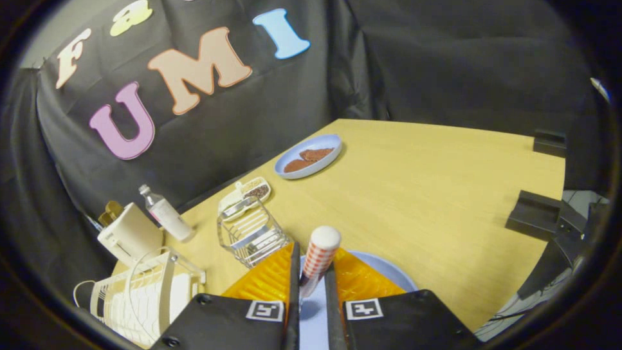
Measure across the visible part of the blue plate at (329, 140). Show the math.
Physical size: about 21.0 cm
Opposite edges: (276, 173), (341, 141)
Size in pixels = sqrt((341 - 276)^2 + (173 - 141)^2) = 72 px
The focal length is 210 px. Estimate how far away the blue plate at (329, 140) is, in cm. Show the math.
Distance = focal length * physical size / size in pixels = 210 * 21.0 / 72 = 61.2 cm
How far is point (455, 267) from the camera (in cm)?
15.5
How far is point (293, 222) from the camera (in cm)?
37.1
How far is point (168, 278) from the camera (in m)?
0.21
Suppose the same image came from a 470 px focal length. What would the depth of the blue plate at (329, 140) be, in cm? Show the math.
Distance = focal length * physical size / size in pixels = 470 * 21.0 / 72 = 137.1 cm
